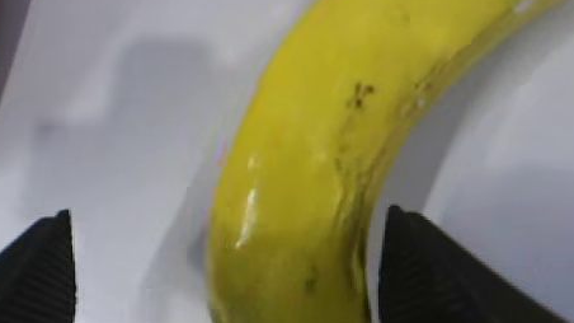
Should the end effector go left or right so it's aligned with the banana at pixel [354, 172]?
right

